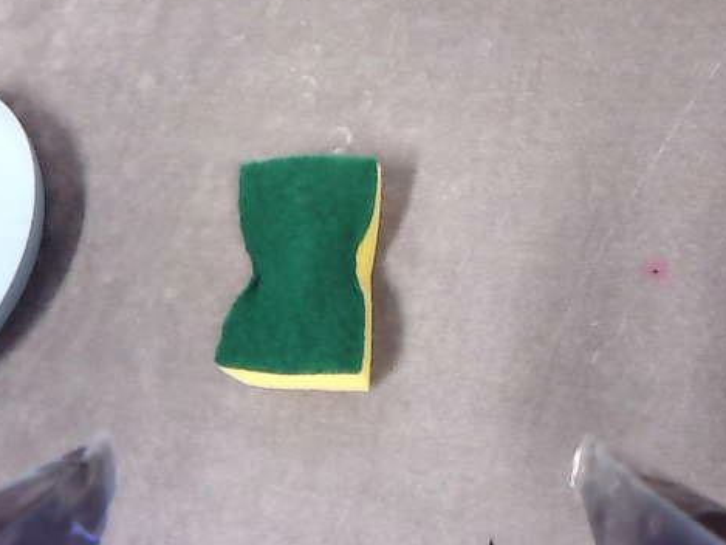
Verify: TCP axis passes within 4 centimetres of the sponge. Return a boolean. True
